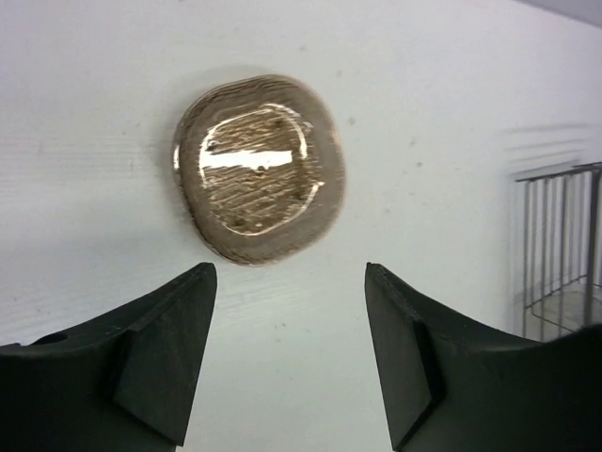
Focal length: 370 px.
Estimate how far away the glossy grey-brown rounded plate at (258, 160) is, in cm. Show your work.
True span: about 14.4 cm
Edge pixels: (233, 83), (288, 254)
Apparent span = sqrt((288 - 233)^2 + (254 - 83)^2) = 180 px
Distance = focal length * true span / apparent span = 370 * 14.4 / 180 = 29.6 cm
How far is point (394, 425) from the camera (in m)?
0.104
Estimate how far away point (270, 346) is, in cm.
34.3
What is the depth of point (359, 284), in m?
0.393
